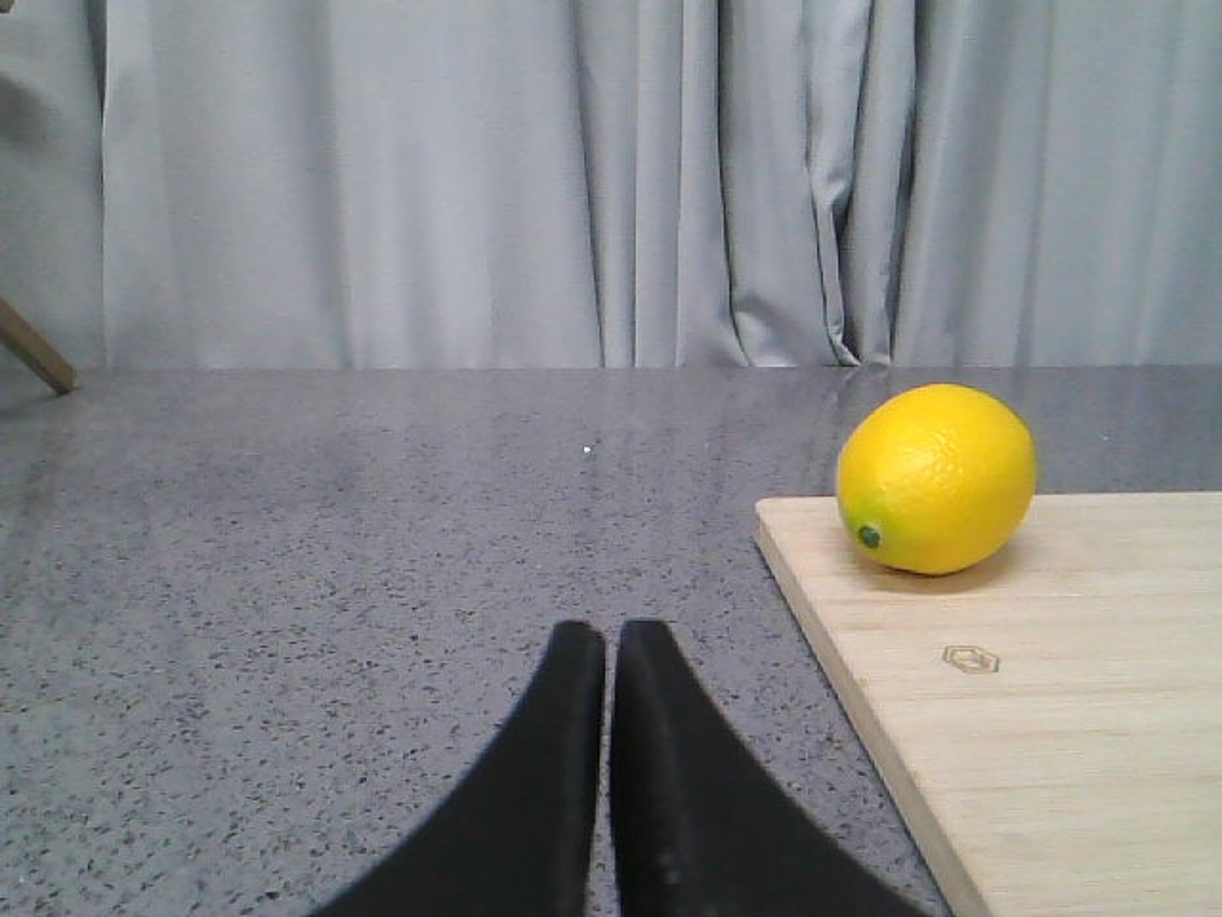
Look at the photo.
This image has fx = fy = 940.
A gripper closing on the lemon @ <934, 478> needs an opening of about 7.1 cm.
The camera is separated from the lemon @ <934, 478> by 32.8 cm.
